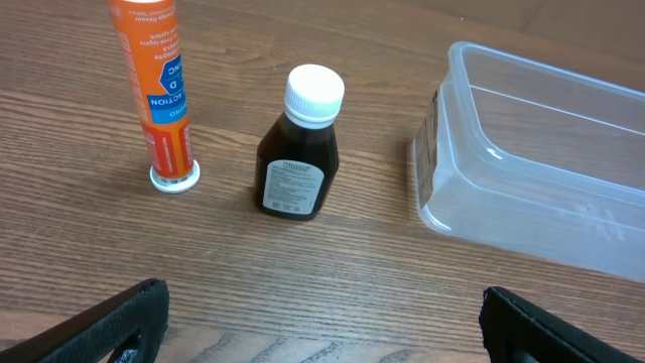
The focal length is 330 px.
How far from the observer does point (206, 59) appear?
0.334m

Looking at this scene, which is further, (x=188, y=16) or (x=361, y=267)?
(x=188, y=16)

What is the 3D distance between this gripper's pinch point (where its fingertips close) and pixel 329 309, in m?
0.124

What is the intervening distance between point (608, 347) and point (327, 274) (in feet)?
0.567

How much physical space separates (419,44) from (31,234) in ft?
1.524

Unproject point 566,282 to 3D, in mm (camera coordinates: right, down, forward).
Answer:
(199, 82, 264)

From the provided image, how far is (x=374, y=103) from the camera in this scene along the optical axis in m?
0.351

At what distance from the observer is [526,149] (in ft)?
1.097

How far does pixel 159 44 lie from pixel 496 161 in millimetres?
187

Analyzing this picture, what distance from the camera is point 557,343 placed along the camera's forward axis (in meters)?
0.065

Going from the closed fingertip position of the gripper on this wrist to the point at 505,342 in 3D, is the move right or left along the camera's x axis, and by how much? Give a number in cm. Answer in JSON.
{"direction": "right", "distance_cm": 4.8}

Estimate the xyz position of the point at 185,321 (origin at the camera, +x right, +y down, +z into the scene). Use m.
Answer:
(-0.079, 0.080, 0.187)

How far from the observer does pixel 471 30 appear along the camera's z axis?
52.9cm

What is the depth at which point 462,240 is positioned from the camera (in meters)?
0.267

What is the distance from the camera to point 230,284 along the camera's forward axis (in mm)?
205

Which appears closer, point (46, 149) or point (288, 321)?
point (288, 321)

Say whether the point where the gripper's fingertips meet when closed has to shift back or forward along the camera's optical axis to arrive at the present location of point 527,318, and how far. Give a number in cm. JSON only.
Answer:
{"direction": "back", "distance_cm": 2.1}

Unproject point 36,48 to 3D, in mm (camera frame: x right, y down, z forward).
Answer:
(-257, -120, 291)

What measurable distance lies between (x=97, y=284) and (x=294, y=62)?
282 millimetres

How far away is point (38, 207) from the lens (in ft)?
0.679

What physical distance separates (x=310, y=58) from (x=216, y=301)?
0.930 ft

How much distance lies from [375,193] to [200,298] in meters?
0.156

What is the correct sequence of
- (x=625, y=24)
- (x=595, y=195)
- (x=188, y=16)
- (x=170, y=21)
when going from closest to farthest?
(x=170, y=21) → (x=595, y=195) → (x=188, y=16) → (x=625, y=24)

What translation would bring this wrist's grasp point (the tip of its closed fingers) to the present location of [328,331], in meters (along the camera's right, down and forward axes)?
(0.004, 0.058, 0.106)

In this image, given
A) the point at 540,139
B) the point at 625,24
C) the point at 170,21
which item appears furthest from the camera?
the point at 625,24

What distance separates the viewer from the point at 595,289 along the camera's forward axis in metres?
0.266

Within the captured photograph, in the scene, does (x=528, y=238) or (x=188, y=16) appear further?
(x=188, y=16)
